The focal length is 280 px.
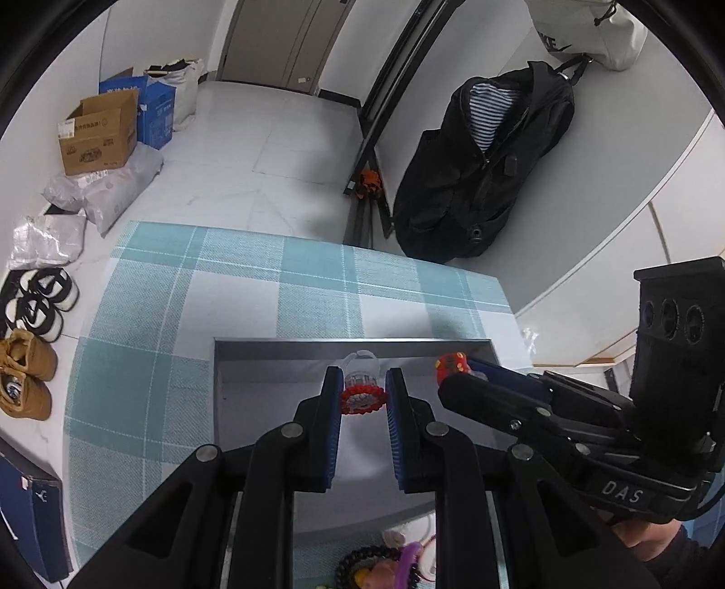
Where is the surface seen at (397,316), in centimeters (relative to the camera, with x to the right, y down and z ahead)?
(3.3, 0.6, 25.4)

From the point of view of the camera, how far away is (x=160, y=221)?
66.6cm

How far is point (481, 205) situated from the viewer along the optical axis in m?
0.42

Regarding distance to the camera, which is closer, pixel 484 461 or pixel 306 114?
pixel 484 461

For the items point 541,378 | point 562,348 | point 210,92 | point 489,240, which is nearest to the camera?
point 541,378

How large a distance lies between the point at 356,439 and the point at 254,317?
0.373ft

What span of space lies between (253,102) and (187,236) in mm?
1791

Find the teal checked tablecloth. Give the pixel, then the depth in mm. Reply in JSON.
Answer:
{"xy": [317, 281], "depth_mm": 240}

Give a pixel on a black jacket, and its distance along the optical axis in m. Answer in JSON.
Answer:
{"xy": [480, 163], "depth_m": 0.378}

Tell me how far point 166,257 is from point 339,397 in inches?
7.55

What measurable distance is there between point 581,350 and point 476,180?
711 millimetres

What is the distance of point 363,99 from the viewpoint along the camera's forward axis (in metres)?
1.82

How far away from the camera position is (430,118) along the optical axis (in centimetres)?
77.3

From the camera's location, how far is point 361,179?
3.402 ft

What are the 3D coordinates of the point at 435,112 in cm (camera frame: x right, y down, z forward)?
(24.7, -66.4, 74.7)

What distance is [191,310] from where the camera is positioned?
0.583 feet

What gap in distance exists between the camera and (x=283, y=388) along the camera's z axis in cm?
17.5

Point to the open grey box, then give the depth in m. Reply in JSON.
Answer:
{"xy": [354, 347], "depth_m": 0.152}

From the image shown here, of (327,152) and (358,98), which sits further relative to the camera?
(358,98)

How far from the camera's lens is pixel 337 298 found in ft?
0.78
